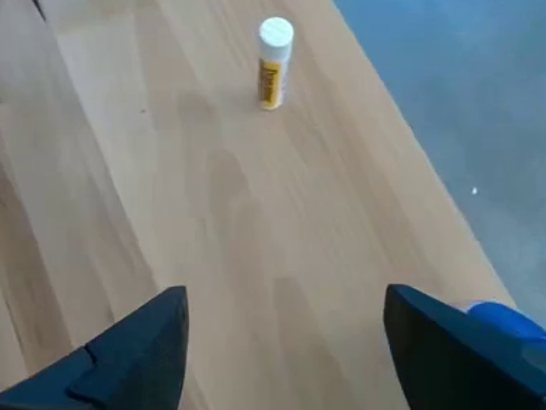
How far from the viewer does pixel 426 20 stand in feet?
4.988

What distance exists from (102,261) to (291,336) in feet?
0.743

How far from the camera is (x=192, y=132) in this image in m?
0.307

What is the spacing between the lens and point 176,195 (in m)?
0.295

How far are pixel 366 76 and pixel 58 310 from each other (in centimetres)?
32.7

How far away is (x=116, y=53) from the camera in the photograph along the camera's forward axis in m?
0.319

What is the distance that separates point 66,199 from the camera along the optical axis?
43.7cm

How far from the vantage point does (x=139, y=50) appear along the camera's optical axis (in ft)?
1.053

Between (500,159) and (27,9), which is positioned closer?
(27,9)

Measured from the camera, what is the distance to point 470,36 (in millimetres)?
1513

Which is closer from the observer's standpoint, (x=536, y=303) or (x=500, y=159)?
(x=536, y=303)

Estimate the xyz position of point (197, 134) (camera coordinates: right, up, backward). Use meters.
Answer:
(-0.050, 0.047, -0.307)

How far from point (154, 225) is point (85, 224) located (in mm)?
177

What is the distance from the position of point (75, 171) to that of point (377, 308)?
0.320 m

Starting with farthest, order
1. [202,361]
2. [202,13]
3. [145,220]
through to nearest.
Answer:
1. [202,13]
2. [145,220]
3. [202,361]

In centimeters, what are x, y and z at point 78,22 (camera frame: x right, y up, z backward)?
(-13.8, 12.9, -32.5)

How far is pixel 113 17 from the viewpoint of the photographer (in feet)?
1.071

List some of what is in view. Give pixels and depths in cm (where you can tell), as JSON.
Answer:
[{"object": "blue bottle", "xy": [516, 323]}, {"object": "yellow bottle", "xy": [274, 63], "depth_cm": 26.7}]
